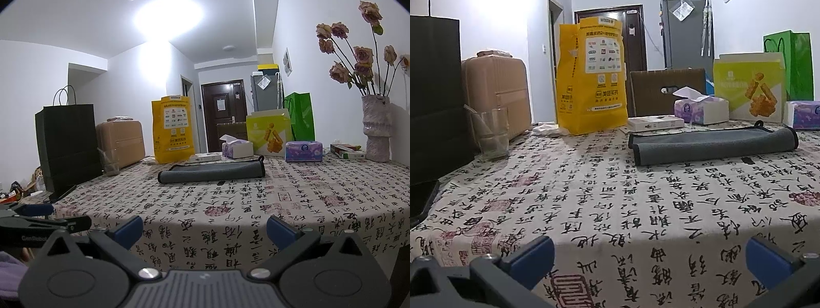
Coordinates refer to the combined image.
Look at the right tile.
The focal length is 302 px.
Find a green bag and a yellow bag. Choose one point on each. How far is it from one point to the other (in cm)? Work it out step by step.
Green bag: at (792, 65), depth: about 79.4 cm
Yellow bag: at (590, 81), depth: about 75.2 cm
Difference in the image plane: about 58.8 cm
Depth difference = 79.4 - 75.2 = 4.2 cm
Distance = sqrt(difference in the image plane^2 + depth difference^2) = sqrt(58.8^2 + 4.2^2) = 58.9 cm
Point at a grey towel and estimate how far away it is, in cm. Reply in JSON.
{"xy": [713, 145], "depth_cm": 48.8}
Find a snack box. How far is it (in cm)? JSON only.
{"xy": [751, 91], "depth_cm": 81.1}
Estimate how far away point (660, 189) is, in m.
0.376
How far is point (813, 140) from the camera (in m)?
0.574
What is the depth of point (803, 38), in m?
0.775
